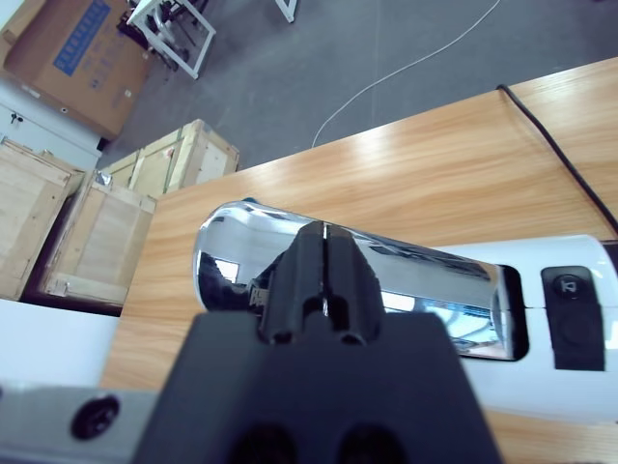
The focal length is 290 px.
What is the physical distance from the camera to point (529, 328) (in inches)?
5.48

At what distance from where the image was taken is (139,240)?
43.21 inches

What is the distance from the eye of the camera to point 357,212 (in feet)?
1.61

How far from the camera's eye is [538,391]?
139 mm

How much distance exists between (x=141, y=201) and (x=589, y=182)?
4.292 feet

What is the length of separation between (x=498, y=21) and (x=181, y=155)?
5.550 ft

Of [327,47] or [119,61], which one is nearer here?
[327,47]

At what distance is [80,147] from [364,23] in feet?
12.49

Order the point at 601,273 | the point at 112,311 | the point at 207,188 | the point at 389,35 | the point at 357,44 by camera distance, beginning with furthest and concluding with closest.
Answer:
the point at 357,44
the point at 389,35
the point at 112,311
the point at 207,188
the point at 601,273

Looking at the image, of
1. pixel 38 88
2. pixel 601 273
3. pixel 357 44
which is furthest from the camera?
pixel 38 88

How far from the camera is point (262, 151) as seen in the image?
2025mm

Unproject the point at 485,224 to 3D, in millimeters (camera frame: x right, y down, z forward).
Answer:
(222, -28, 378)

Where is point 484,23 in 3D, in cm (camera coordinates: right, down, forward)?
(84.2, -111.9, 141.5)

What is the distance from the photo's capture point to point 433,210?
42.2 centimetres

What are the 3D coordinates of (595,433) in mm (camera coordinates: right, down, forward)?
(266, 179, 259)

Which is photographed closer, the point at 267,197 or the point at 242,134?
the point at 267,197

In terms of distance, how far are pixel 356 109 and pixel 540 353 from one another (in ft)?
5.77

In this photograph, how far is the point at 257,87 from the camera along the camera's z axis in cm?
236.7

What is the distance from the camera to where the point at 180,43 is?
3.54 meters

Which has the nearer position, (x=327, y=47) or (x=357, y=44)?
(x=357, y=44)

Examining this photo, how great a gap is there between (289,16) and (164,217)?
2.46 m

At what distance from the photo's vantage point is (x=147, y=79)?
4.10m

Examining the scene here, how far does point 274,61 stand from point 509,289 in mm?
2755
